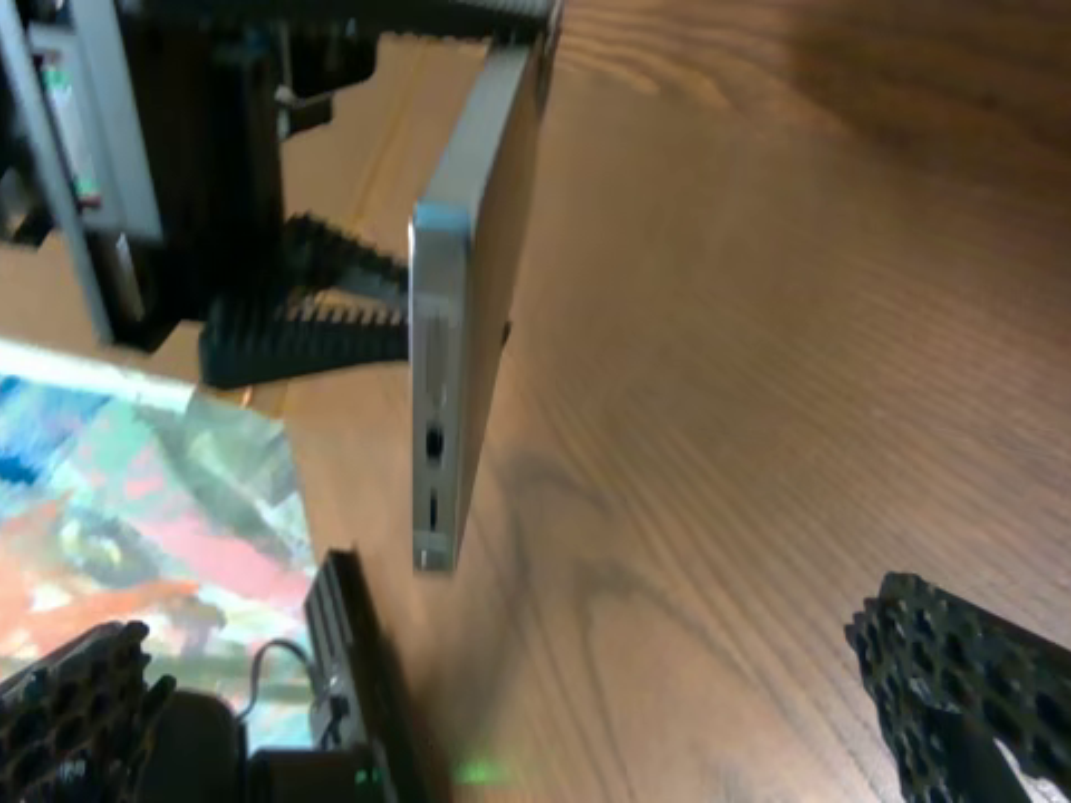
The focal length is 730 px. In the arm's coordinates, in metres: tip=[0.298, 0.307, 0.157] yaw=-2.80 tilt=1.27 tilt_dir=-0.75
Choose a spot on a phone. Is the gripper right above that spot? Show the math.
Phone: pixel (465, 313)
Spot straight below the gripper: (1055, 762)
Gap right in the image ≈ 0.015 m (measured in the arm's xy plane; from this camera angle, the point appears left of the landing spot)
Gap up in the image ≈ 0.043 m
Image right, in the arm's axes = (cos(yaw), sin(yaw)) = (cos(-2.80), sin(-2.80)) = (-0.942, -0.335)
Image up, in the arm's axes = (-sin(yaw), cos(yaw)) = (0.335, -0.942)
Move = gap right * image right + gap up * image up = 0.015 * (-0.942, -0.335) + 0.043 * (0.335, -0.942) = (0.000, -0.046) m
Target = tip + move = (0.298, 0.307) + (0.000, -0.046) = (0.298, 0.261) m
Length of the move = sqrt(0.000^2 + (-0.046)^2) = 0.046 m
Lined up (within 0.02 m)? 0.046 >= 0.02, so no
